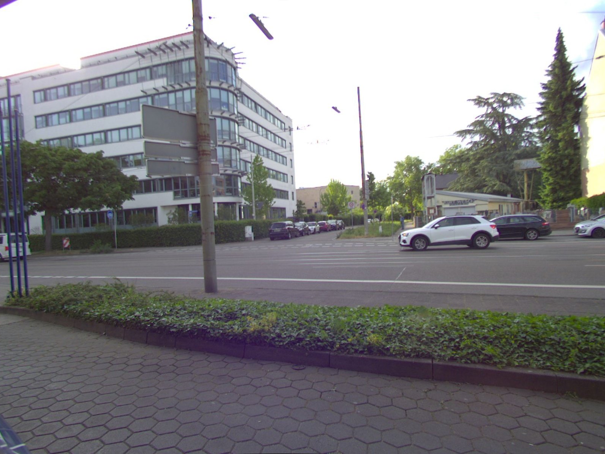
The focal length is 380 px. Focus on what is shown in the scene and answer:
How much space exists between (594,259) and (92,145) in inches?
1899

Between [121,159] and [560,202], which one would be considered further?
[121,159]

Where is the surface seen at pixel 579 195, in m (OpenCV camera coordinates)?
(27.77, -3.06, 39.23)

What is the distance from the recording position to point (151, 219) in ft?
133

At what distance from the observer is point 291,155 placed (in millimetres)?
73920

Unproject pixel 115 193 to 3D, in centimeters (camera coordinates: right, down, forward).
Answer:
(-1507, -257, 2961)

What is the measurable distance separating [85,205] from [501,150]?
73.2 m

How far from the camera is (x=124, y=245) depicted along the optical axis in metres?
33.7

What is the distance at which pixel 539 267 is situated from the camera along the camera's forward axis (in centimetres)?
1130

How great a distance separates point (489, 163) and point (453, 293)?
2780 inches

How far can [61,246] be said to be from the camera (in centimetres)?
3582

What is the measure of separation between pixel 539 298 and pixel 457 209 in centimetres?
3814

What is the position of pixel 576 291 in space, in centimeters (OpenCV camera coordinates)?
(582, 132, 831)

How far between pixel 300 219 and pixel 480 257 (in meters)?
42.7

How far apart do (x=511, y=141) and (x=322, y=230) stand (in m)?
47.8

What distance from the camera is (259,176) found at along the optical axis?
41.8m

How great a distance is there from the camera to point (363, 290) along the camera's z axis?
31.2ft

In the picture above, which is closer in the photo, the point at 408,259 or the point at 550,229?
the point at 408,259

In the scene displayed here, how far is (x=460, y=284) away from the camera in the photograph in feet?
31.3

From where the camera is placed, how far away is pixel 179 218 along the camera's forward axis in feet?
122

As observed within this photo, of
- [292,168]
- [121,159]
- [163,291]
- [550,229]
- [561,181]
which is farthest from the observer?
[292,168]

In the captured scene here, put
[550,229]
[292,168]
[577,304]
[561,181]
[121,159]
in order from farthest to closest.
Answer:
[292,168]
[121,159]
[561,181]
[550,229]
[577,304]

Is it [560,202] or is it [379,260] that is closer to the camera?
[379,260]
